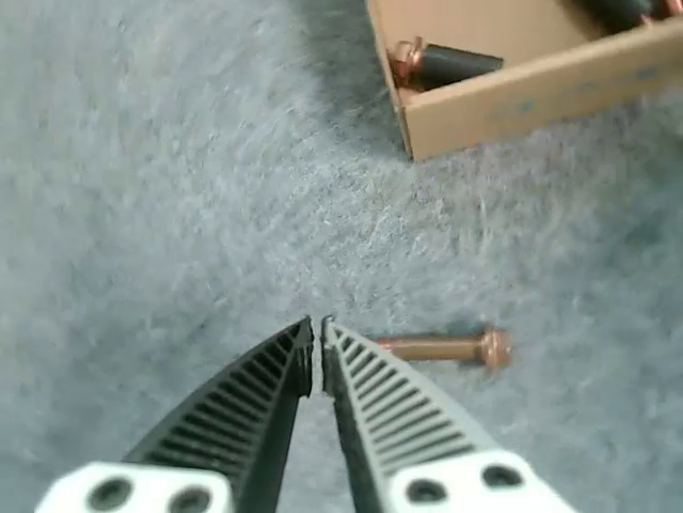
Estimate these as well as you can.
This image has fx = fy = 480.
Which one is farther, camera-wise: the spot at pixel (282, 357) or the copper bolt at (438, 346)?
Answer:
the copper bolt at (438, 346)
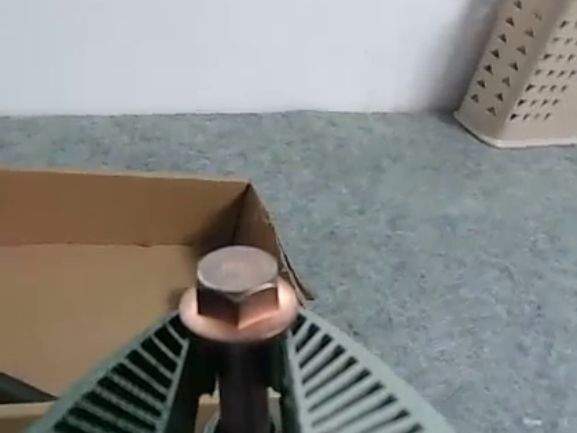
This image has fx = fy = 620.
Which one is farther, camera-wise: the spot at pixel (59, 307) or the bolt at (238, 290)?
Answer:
the spot at pixel (59, 307)
